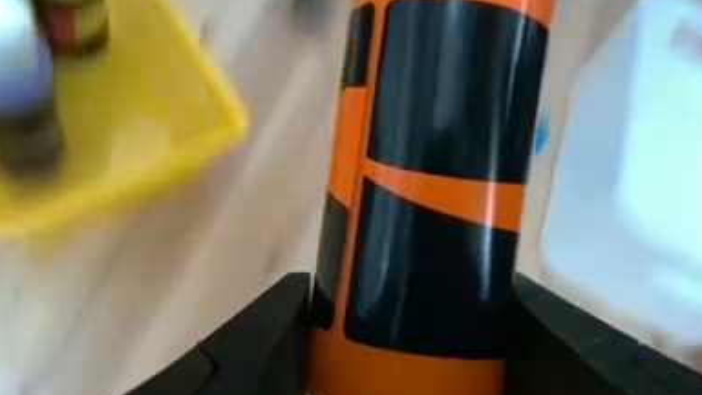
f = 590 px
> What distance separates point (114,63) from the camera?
About 31.4 centimetres from the camera.
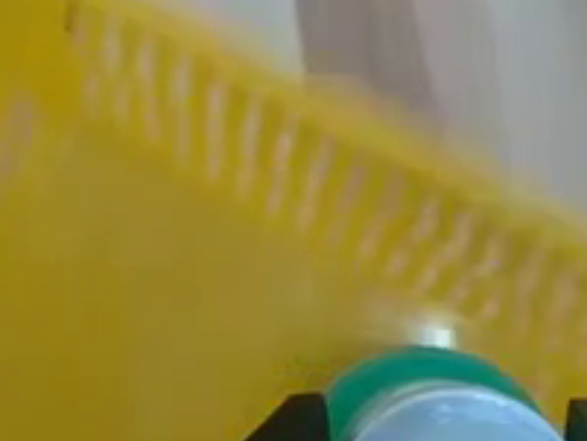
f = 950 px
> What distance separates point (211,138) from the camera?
About 18.6 centimetres from the camera.
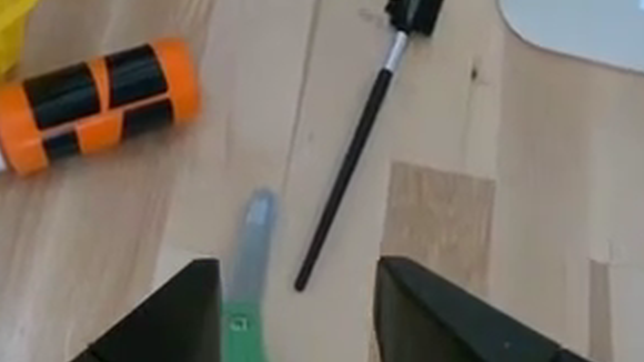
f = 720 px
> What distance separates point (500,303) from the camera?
About 30.2 centimetres from the camera.
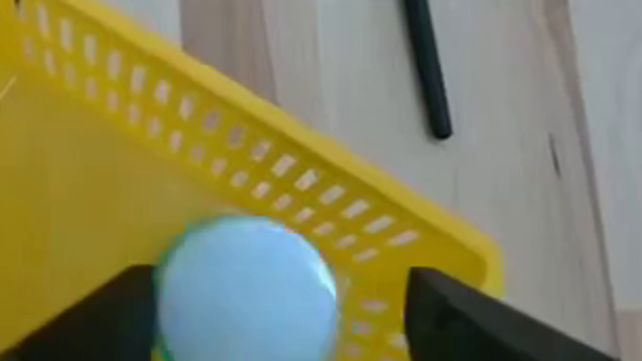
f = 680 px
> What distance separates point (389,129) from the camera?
About 22.2 centimetres from the camera.
